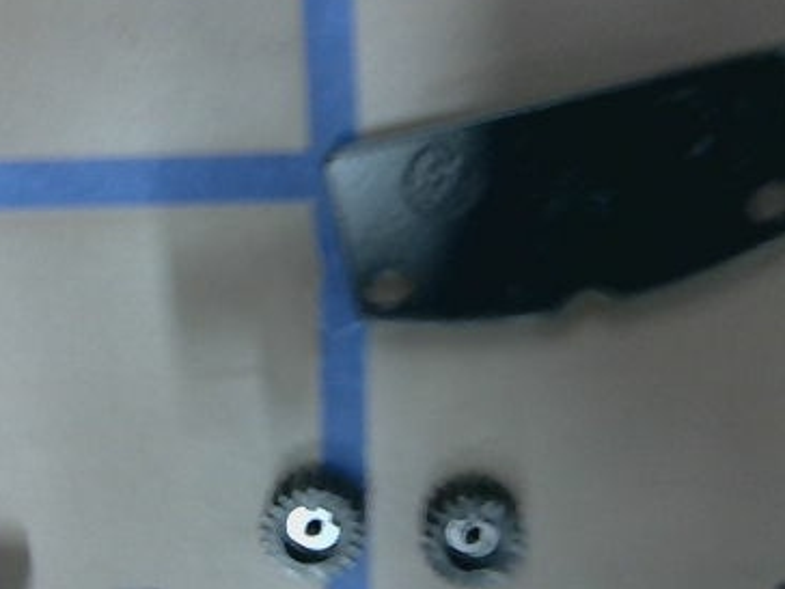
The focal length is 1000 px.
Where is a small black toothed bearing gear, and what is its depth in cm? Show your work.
Position in the image: (475, 542)
Edge pixels: (473, 475), (473, 585)
Apparent span = 585 − 475 = 110 px
Physical span ≈ 2.3 cm
Distance from the camera = focal length × physical span / apparent span = 1000 × 2.3 / 110 = 20.9 cm
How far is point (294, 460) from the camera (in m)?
0.214
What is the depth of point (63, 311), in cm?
20.7
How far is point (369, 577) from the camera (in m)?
0.221
